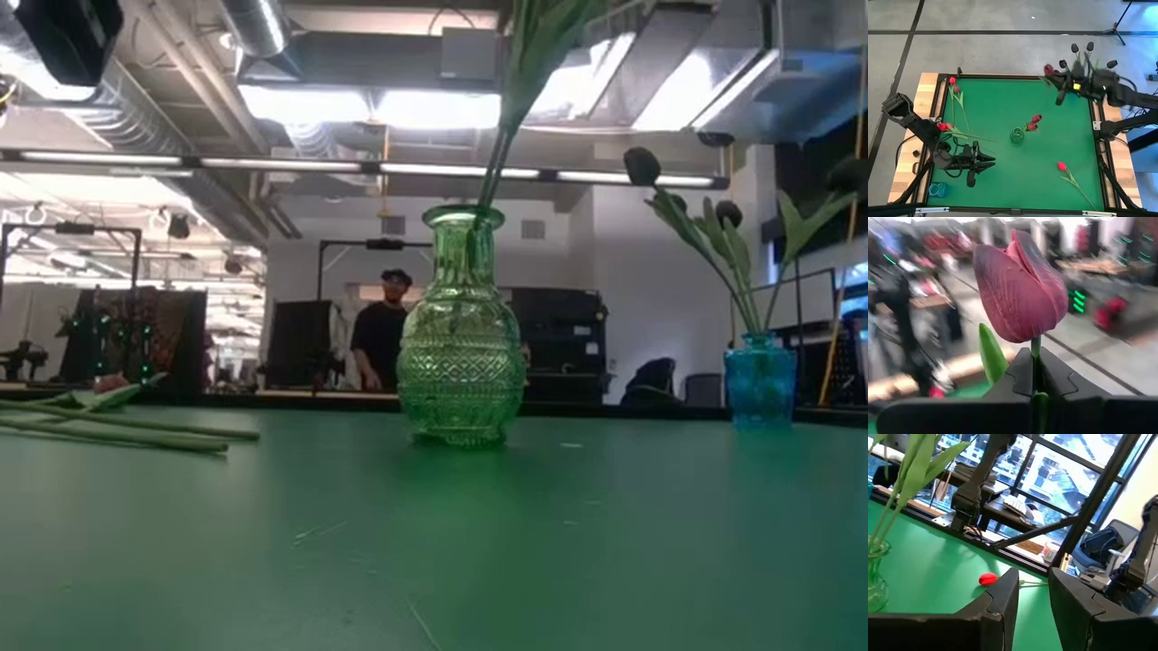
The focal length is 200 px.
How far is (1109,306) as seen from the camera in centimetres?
288.8

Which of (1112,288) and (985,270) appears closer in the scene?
(985,270)

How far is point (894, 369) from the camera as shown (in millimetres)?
1927

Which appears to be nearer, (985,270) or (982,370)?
(985,270)

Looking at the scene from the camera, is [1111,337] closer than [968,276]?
Yes

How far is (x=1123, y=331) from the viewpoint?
113.00 inches

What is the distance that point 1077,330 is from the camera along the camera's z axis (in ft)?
9.78

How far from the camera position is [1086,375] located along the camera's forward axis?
204.5 centimetres

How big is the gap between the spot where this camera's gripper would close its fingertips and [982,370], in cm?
71.3

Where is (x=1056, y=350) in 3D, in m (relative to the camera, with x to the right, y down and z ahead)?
(0.552, 0.313, 2.531)

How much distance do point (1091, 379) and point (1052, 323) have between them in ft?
6.96

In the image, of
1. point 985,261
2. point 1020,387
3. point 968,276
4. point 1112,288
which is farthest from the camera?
point 968,276

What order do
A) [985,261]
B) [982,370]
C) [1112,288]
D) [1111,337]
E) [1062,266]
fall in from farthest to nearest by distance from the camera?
[1062,266]
[1112,288]
[1111,337]
[982,370]
[985,261]

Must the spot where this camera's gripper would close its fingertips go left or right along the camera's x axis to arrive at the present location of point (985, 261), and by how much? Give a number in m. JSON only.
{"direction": "left", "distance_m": 0.021}

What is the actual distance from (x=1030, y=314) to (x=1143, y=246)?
166.79 inches

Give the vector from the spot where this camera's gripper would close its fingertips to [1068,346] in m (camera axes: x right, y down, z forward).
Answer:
(0.718, 0.261, 2.464)

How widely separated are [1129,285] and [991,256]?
383.3 cm

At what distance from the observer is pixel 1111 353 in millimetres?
2393

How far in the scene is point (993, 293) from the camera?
0.295 ft

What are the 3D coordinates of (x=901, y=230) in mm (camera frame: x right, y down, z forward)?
(-1579, -1356, 2717)

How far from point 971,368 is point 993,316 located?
75.1 centimetres

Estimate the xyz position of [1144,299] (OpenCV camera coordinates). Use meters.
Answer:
(2.736, -0.547, 4.094)

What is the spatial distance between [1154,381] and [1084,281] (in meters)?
2.12

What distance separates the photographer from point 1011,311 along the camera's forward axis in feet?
0.29

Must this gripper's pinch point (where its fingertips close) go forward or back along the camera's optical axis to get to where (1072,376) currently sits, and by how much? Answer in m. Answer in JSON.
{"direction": "back", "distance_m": 0.038}

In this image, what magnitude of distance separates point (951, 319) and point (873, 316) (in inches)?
84.37

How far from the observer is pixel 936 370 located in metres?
0.73
